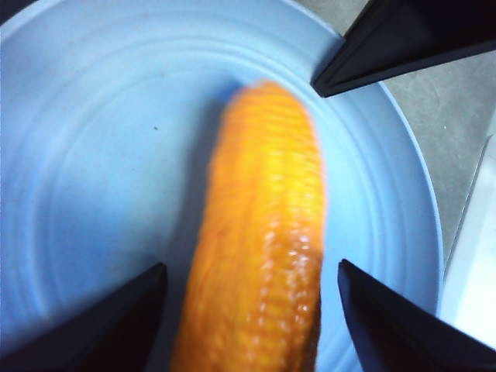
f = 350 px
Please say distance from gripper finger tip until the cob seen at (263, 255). Measured at the fingertips, my distance to the cob seen at (263, 255) is 0.7 in.
